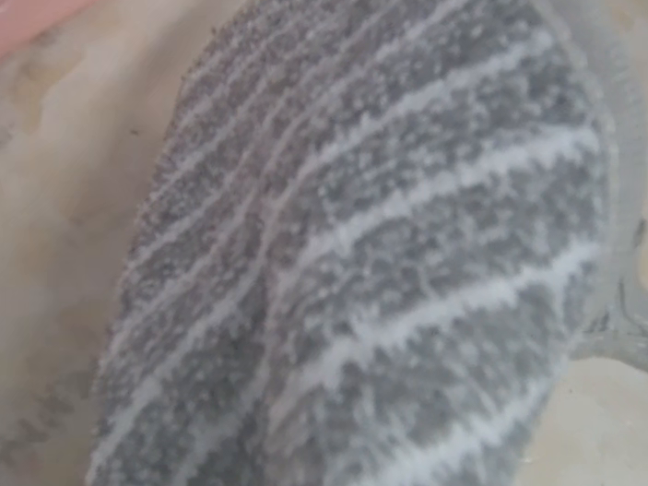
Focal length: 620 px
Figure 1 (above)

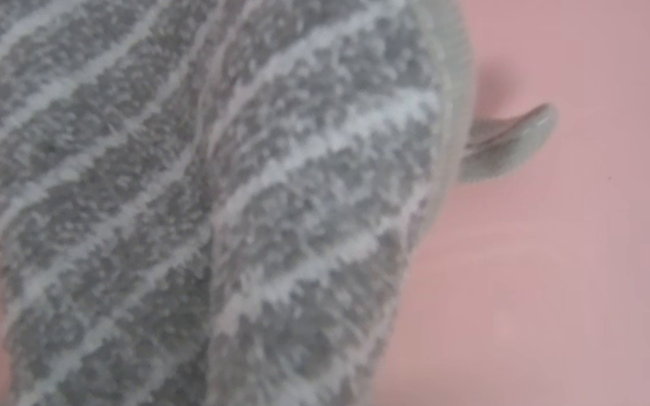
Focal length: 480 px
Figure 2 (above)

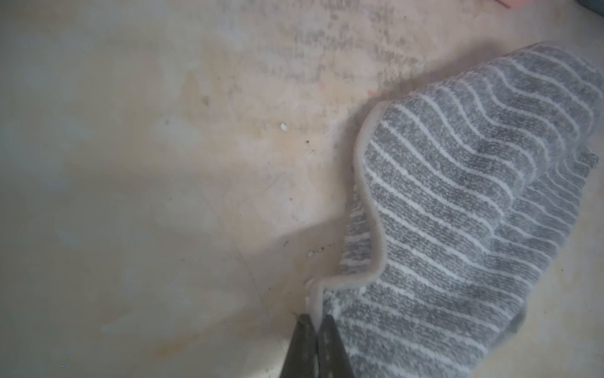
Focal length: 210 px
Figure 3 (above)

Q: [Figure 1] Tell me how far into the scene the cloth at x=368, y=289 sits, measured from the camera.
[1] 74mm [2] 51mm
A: 1
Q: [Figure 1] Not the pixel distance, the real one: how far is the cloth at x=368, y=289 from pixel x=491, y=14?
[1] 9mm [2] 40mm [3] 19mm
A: 2
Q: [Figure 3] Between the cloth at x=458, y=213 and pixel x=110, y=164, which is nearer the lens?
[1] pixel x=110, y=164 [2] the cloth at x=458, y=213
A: 1
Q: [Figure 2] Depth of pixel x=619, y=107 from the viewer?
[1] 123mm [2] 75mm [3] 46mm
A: 1
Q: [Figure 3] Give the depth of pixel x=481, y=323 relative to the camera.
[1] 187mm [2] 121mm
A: 2
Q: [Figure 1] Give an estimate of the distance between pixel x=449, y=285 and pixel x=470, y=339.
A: 6mm
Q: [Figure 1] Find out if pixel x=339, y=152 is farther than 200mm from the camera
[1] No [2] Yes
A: 1
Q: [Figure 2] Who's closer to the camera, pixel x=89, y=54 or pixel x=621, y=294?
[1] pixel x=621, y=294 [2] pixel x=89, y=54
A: 2
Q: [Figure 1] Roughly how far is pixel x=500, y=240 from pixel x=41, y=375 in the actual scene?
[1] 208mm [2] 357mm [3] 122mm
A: 3
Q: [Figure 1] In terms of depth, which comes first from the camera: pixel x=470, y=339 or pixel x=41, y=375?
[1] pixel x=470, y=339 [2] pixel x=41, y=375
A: 1
